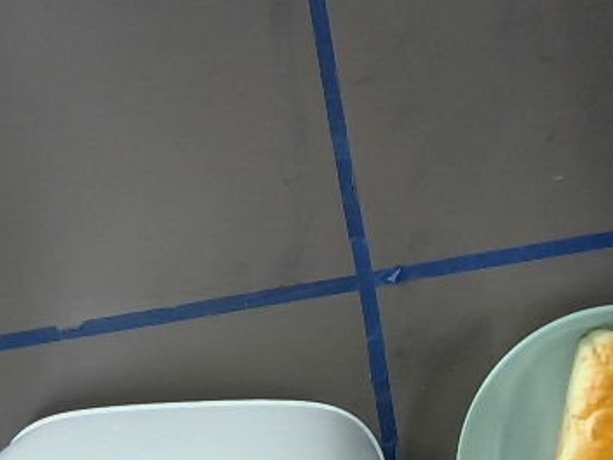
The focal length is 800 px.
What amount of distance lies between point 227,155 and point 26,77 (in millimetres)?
129

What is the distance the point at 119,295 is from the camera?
1.620 feet

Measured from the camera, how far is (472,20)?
19.16 inches

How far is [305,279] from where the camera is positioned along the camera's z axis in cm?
49.3

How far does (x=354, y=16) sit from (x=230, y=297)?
0.185 meters

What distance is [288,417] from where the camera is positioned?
1.487 ft

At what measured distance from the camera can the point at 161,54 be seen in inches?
19.23

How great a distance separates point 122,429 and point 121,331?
75mm

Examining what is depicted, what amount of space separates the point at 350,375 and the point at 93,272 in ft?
0.558

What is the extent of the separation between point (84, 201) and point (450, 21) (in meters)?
0.246

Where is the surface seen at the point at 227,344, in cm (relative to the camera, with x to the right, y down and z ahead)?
(-4.9, 7.0, 49.4)

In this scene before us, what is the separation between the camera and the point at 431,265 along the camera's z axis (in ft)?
1.613

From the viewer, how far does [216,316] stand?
1.619 feet

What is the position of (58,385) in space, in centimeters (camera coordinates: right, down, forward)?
(-15.3, 9.6, 49.5)

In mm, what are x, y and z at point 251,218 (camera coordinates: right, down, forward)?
(-33, -7, 492)

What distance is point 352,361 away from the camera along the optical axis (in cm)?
49.4

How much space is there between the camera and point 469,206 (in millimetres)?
491

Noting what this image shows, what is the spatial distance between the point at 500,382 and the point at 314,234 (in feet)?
0.467
